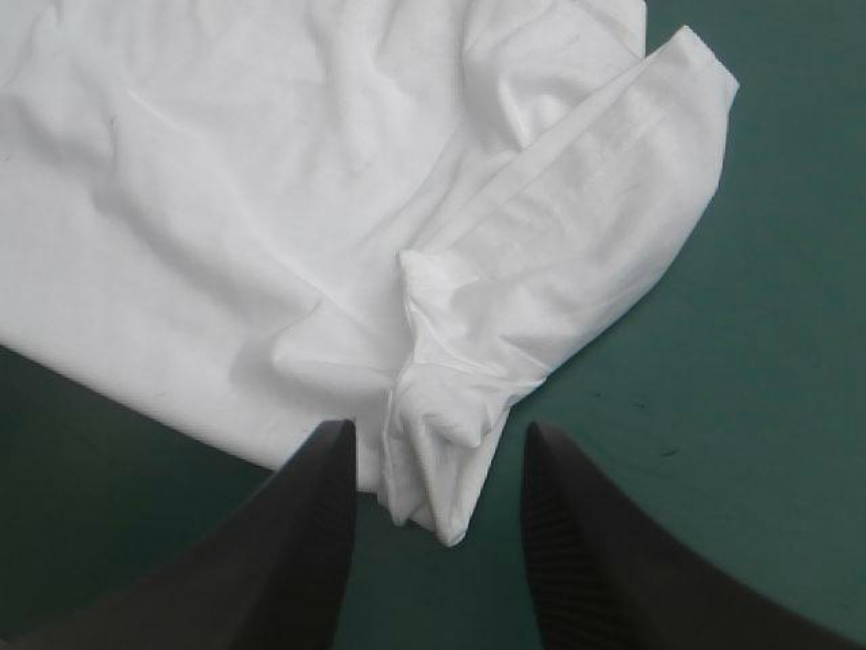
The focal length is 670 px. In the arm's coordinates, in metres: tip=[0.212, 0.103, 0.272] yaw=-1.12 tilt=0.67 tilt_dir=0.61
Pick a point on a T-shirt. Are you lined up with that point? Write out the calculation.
T-shirt: at (271, 203)
Where the gripper would land if it went straight down: (485, 489)
Error right in the image ≈ -0.112 m
Error up in the image ≈ 0.144 m
Image right, in the arm's axes = (cos(yaw), sin(yaw)) = (cos(-1.12), sin(-1.12)) = (0.436, -0.900)
Image up, in the arm's axes = (-sin(yaw), cos(yaw)) = (0.900, 0.436)
Move = error right × image right + error up × image up = -0.112 × (0.436, -0.900) + 0.144 × (0.900, 0.436) = (0.081, 0.164) m
Target = tip + move = (0.212, 0.103) + (0.081, 0.164) = (0.293, 0.267) m
Length of the move = √(0.081² + 0.164²) = 0.183 m
Lined up (within 0.02 m)? 0.183 ≥ 0.02, so no
